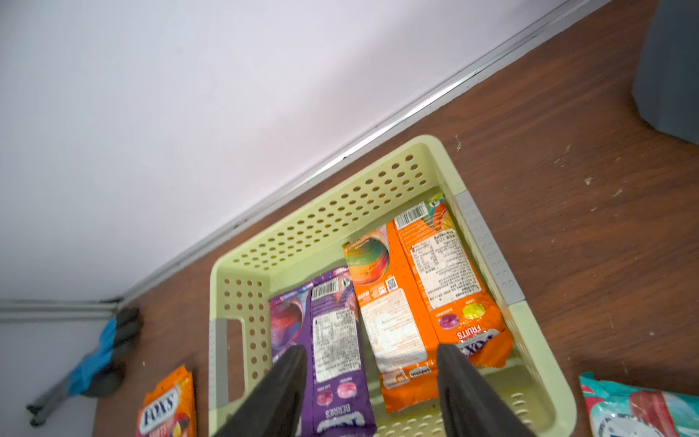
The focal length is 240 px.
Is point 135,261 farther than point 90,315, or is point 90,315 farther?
point 90,315

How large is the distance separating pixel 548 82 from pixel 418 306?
267 millimetres

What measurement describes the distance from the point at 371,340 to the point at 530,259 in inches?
6.54

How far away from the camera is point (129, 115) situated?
260 millimetres

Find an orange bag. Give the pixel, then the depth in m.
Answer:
(412,290), 0.240 m

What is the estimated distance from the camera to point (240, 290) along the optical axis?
0.317 m

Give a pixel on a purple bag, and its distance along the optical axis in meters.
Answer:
(335, 341), 0.255 meters

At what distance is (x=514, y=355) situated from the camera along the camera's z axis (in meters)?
0.202

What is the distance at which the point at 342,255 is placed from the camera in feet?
1.045

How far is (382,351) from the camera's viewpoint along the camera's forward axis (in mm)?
240

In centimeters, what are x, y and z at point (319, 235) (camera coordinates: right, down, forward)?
(-4.5, 1.8, 30.2)

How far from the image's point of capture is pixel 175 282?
507 mm

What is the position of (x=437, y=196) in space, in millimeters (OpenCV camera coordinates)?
(85, -23, 258)

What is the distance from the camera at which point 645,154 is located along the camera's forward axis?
0.685 feet

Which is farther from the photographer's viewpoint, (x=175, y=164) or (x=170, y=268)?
(x=170, y=268)

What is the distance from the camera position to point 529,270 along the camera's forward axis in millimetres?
222

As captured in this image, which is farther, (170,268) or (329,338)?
(170,268)

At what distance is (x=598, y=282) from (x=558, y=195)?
0.076 metres

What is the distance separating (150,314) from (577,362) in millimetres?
695
